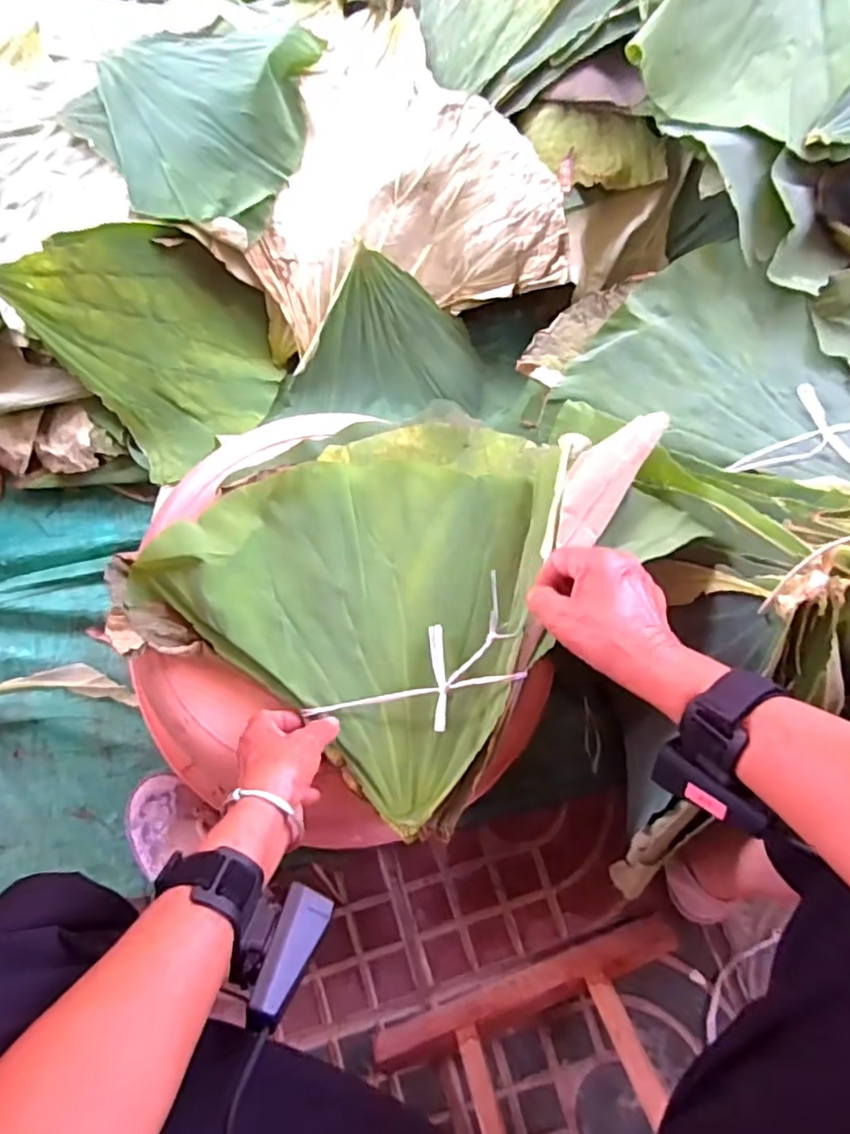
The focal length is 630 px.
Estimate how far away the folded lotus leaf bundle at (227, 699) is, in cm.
54.5
